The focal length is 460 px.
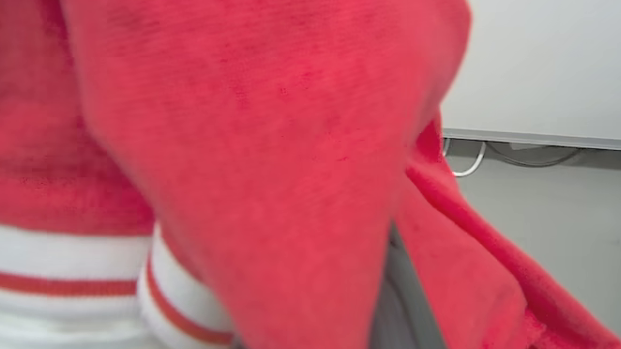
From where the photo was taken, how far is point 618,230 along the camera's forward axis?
62.4 centimetres

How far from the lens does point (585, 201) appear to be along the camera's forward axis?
67.1cm

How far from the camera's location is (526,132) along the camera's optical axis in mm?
689

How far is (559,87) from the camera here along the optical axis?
616 mm

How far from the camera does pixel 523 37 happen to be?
0.59 meters

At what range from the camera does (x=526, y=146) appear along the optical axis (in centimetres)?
76.3

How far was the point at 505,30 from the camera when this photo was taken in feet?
1.93

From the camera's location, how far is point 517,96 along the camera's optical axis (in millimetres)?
651

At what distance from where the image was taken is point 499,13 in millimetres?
575

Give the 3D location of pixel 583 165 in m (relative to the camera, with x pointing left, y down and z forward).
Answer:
(-0.449, -0.014, 0.720)

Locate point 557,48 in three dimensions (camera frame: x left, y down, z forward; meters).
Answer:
(-0.329, -0.168, 0.579)
